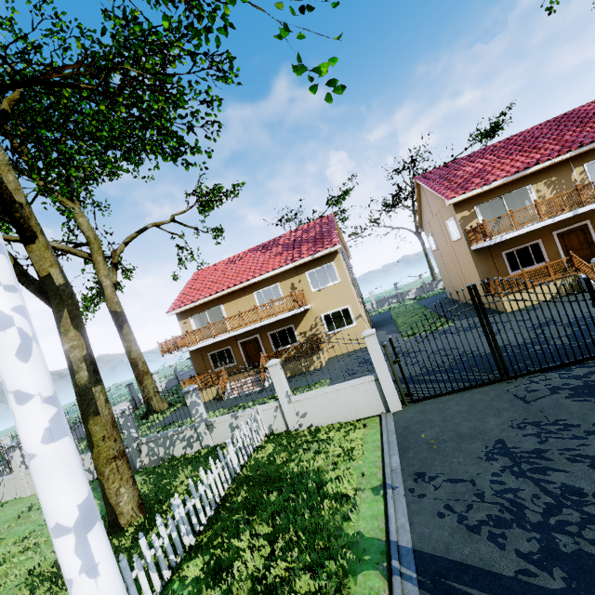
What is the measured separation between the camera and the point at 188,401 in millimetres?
10695

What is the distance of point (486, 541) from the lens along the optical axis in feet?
13.6

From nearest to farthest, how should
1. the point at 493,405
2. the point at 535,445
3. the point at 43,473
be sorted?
the point at 43,473, the point at 535,445, the point at 493,405

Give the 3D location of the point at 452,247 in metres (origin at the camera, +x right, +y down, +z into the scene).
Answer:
(10.67, -3.43, 20.52)

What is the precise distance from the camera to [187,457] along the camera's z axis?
10609mm

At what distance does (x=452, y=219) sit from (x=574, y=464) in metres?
16.4

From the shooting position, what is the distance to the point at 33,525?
9594mm

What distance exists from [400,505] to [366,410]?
155 inches

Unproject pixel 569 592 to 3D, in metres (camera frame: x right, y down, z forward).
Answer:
(2.99, 3.25, 3.27)

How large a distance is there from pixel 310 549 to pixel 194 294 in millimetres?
19874

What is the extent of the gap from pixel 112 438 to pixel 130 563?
2730 mm

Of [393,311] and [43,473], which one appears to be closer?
[43,473]

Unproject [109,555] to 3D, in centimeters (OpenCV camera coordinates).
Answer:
(-124, 170, 196)

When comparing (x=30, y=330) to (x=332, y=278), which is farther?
(x=332, y=278)

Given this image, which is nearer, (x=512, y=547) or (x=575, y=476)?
(x=512, y=547)

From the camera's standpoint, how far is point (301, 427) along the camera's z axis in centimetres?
984

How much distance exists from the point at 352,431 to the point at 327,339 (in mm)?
11284

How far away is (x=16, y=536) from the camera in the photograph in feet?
30.1

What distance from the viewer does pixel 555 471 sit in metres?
4.85

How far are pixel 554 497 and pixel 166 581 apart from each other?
21.2 ft

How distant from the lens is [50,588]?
5.81 meters

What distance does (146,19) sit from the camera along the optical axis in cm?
1060

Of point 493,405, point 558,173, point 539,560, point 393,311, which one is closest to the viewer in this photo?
point 539,560
